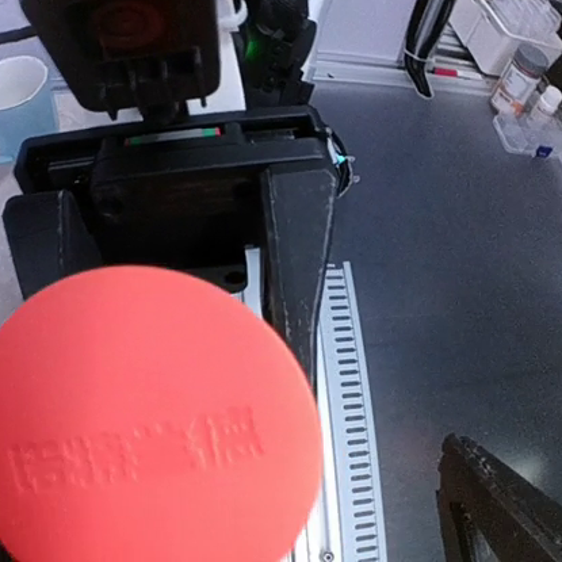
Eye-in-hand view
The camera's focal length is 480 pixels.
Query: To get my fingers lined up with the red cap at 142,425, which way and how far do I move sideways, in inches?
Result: left: 0.5 inches
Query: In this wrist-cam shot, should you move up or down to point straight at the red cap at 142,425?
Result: up
